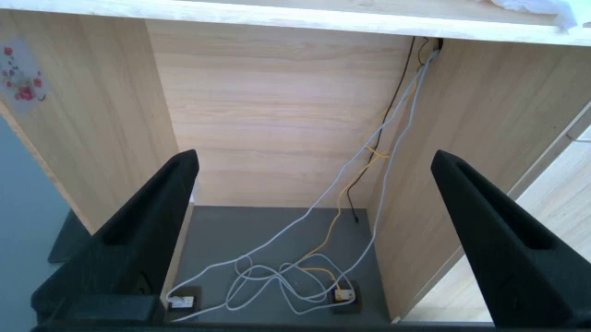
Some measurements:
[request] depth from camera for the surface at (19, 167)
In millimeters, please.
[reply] approximately 1305 millimeters
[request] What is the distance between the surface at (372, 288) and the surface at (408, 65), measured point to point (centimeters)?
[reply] approximately 75.1 centimeters
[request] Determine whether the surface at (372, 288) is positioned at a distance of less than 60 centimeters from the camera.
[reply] no
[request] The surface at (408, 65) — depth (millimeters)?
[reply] approximately 859 millimeters
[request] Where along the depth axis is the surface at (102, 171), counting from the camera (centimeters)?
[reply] approximately 63.9 centimeters
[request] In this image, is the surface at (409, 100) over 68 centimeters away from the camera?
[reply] yes
